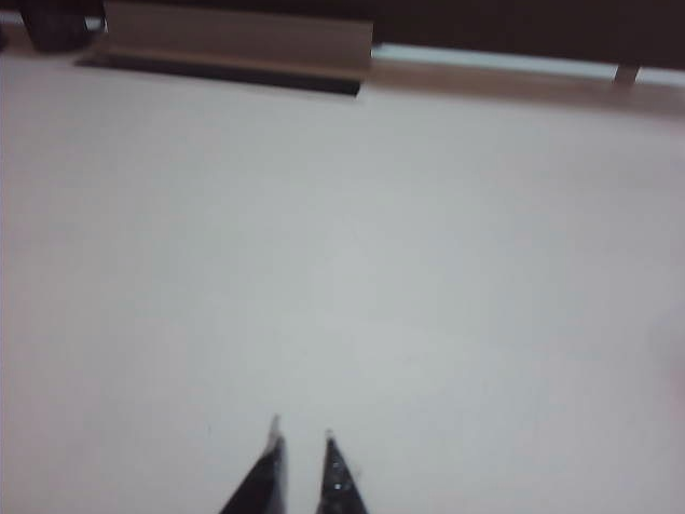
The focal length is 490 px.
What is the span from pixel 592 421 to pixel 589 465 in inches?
1.01

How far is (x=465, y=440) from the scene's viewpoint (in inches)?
9.44

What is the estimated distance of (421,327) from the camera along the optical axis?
29.5 centimetres

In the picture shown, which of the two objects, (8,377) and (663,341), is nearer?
(8,377)

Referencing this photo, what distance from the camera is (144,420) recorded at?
24.4 centimetres

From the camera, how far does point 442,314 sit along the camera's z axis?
0.997ft

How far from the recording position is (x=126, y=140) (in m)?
0.471

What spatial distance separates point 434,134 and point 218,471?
382 millimetres

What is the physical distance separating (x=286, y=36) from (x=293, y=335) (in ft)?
1.572

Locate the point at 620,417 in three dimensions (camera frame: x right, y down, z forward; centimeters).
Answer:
(14.3, 8.2, 25.2)

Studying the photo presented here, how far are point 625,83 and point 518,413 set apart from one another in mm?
548

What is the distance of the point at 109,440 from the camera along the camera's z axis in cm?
23.6

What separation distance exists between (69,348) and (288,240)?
15.3 centimetres

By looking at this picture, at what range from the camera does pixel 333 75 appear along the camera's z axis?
2.033 feet

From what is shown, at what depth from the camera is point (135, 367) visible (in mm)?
268

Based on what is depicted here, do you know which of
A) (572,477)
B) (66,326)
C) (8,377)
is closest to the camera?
(572,477)

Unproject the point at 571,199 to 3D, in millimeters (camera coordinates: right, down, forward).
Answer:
(191, -48, 409)

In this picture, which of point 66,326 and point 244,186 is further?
point 244,186

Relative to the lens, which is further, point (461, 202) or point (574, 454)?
point (461, 202)

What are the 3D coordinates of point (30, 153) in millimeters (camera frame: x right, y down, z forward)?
(-280, -93, 446)

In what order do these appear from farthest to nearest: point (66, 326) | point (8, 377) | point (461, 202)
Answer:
1. point (461, 202)
2. point (66, 326)
3. point (8, 377)

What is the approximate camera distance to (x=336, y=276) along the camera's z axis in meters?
0.328

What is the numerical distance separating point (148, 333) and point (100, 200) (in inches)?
6.20
